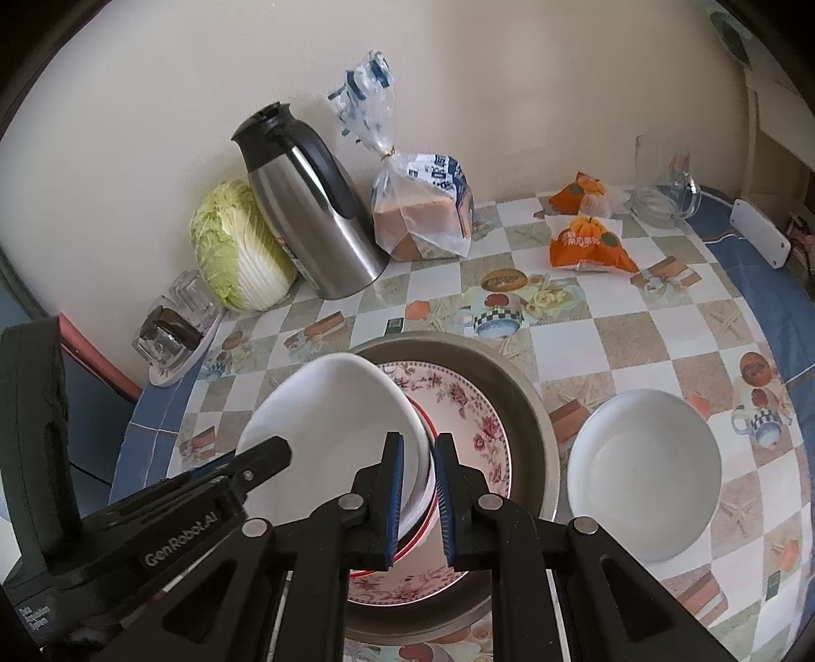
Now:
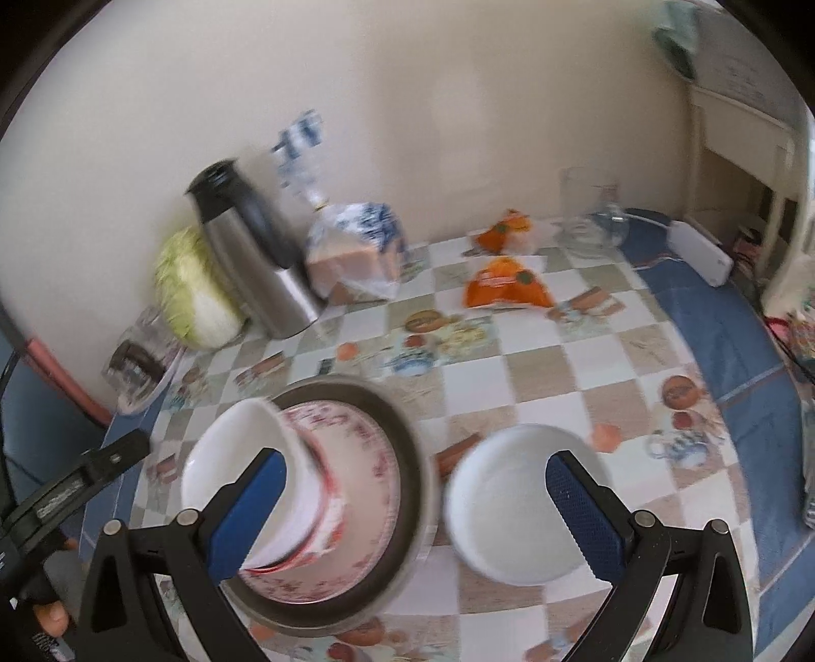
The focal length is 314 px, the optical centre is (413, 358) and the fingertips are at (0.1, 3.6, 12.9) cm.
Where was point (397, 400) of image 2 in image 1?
[500, 359]
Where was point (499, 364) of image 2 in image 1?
[591, 327]
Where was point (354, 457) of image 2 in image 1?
[449, 426]
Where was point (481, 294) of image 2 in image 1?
[566, 253]
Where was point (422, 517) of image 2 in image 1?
[543, 493]
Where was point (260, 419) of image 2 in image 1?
[353, 376]
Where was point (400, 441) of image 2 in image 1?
[506, 406]
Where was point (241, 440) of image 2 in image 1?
[322, 403]
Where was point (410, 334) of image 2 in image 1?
[489, 293]
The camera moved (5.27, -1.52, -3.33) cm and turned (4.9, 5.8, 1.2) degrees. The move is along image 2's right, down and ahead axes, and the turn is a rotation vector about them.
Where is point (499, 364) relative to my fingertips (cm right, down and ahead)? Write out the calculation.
Match in image 1: (591, 327)
Lens distortion: too large to triangulate
Estimated depth ≈ 31.8 cm
Right of the camera ≈ 9.0 cm
Down from the camera ≈ 0.6 cm
Offset = (right, down, depth) − fingertips = (9.0, 0.6, 31.8) − (0.1, 3.6, 12.9) = (8.9, -3.0, 18.9) cm
Between the fingers? no
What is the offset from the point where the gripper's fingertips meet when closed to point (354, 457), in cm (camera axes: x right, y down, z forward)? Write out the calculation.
Match in image 1: (449, 426)
Lens distortion: small
Corrected for the turn = (449, 426) rotated by (-4.9, -5.8, -1.2) degrees = (419, 454)
Shift in x = 419 − 354 = 65 px
Pixels from centre = 419 − 413 = 6 px
Depth = (focal length × move right − pixels from centre × move ahead) / shift = (314 × 5.27 − 6 × (-3.33)) / 65 = (1654.78 − (-19.98)) / 65 = 1674.76 / 65 = 25.8 cm
Right of the camera ≈ -5.1 cm
Down from the camera ≈ 8.5 cm
Offset = (right, down, depth) − fingertips = (-5.1, 8.5, 25.8) − (0.1, 3.6, 12.9) = (-5.2, 4.9, 12.9) cm
Between the fingers? no
